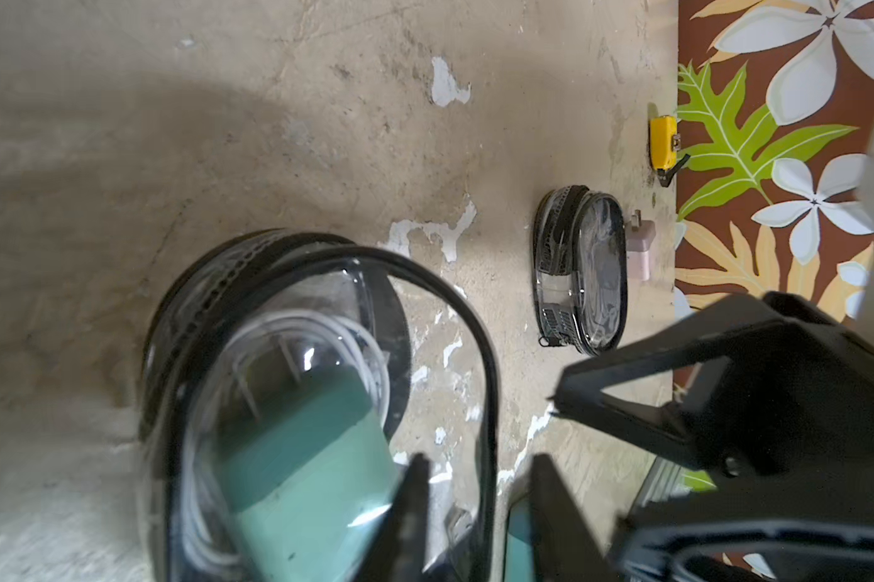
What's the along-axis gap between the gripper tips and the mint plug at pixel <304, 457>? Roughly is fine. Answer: The mint plug at pixel <304, 457> is 11 mm ahead.
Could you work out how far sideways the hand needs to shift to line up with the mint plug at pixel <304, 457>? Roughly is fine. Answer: Looks like 45 mm to the left.
